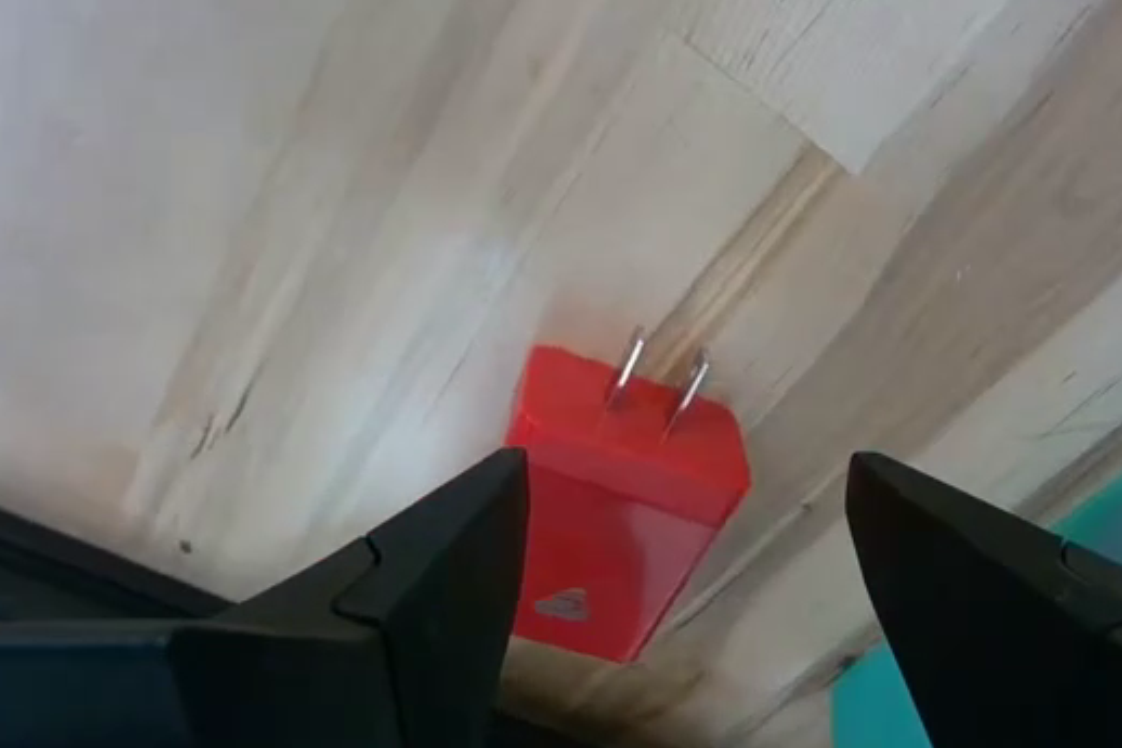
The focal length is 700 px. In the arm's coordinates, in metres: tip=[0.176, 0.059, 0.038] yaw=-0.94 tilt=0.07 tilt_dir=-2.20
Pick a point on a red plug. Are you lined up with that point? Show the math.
Red plug: at (627, 497)
Going straight down, the gripper lands at: (671, 382)
Gap right in the picture ≈ -0.010 m
Gap up in the picture ≈ -0.014 m
Picture right, in the arm's axes = (cos(yaw), sin(yaw)) = (cos(-0.94), sin(-0.94)) = (0.590, -0.808)
Picture up, in the arm's axes = (-sin(yaw), cos(yaw)) = (0.808, 0.590)
Move = gap right × picture right + gap up × picture up = -0.010 × (0.590, -0.808) + (-0.014) × (0.808, 0.590) = (-0.017, 0.000) m
New position = tip + move = (0.176, 0.059) + (-0.017, 0.000) = (0.159, 0.059) m
Distance to move = √((-0.017)² + 0.000²) = 0.017 m
Lined up (within 0.02 m)? 0.017 < 0.02, so yes
